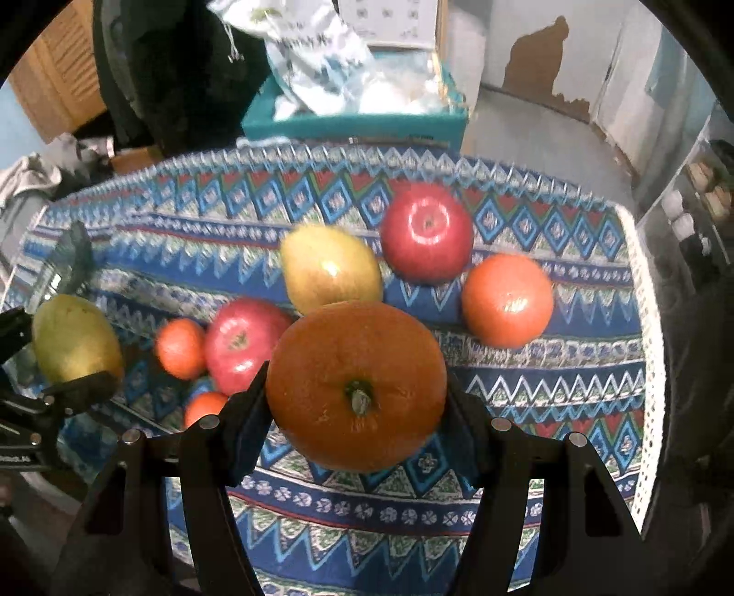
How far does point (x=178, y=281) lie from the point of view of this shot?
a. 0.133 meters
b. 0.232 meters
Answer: b. 0.232 meters
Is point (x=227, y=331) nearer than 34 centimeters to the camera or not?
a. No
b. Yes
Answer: b. Yes
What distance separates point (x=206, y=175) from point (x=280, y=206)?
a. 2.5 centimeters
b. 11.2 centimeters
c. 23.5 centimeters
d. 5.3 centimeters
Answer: b. 11.2 centimeters
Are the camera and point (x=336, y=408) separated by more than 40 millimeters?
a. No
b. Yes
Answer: b. Yes
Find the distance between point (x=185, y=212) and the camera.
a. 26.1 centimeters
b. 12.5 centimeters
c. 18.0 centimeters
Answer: a. 26.1 centimeters
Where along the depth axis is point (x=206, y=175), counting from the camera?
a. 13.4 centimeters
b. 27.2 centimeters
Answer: b. 27.2 centimeters
